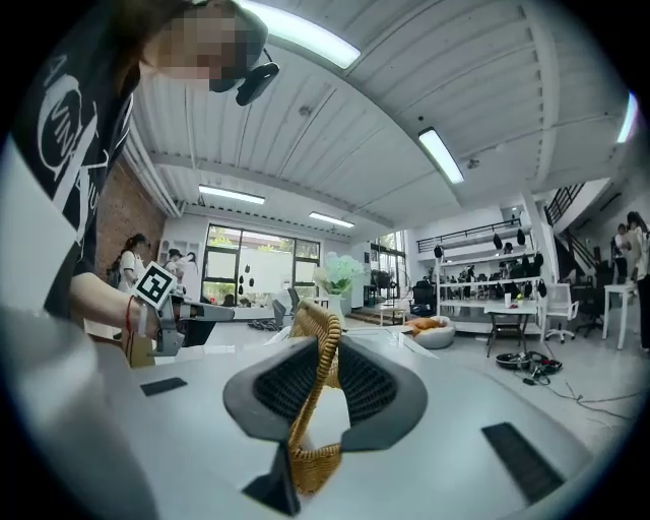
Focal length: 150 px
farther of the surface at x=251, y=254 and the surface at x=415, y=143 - the surface at x=251, y=254
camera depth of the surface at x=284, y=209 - 12 ft
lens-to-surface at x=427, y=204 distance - 10 ft
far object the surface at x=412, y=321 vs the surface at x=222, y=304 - the surface at x=222, y=304
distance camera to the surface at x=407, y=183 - 8 ft
